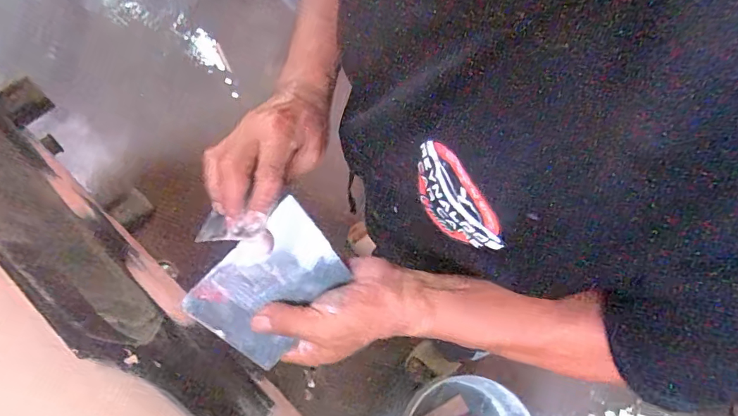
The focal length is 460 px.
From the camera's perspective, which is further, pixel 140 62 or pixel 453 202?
pixel 140 62

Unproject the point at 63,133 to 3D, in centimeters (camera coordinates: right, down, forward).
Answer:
(-100.9, -24.6, 151.4)

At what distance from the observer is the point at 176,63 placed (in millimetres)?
1840

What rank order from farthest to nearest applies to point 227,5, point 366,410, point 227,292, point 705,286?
point 227,5 → point 366,410 → point 227,292 → point 705,286

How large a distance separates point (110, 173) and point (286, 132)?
4.784 feet

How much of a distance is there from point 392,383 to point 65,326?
43.25 inches

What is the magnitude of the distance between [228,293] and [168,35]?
69.32 inches

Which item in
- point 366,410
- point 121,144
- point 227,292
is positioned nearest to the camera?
point 227,292

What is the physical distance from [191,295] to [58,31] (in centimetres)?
191.5

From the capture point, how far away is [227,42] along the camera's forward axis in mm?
2008

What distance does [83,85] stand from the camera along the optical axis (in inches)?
64.75

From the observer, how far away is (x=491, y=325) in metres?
0.360

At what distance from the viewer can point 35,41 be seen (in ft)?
5.758

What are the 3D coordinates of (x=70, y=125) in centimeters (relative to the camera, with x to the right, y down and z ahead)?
(-100.7, -28.0, 154.7)

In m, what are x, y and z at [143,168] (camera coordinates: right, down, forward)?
(-0.816, -0.141, 1.655)

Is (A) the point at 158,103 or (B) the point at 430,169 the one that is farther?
(A) the point at 158,103

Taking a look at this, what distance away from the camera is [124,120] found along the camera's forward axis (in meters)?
1.673

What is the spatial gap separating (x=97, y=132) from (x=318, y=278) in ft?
5.128

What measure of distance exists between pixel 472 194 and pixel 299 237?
16.2 centimetres

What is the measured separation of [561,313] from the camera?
1.134ft

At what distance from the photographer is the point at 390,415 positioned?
1.320 meters

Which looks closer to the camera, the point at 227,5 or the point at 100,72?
the point at 100,72

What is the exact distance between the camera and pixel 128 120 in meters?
1.681
